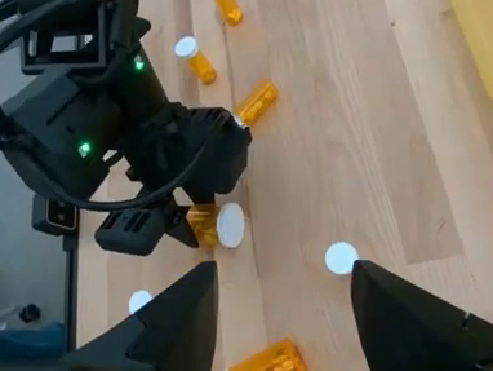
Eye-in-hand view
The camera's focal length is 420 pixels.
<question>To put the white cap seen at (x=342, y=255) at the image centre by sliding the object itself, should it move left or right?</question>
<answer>Left</answer>
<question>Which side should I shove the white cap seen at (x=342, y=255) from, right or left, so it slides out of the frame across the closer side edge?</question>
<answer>Left</answer>
